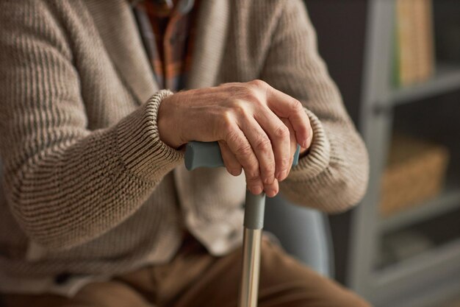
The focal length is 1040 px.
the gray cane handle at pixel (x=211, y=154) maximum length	12.7 centimetres
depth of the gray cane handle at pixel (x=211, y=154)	117.5 centimetres
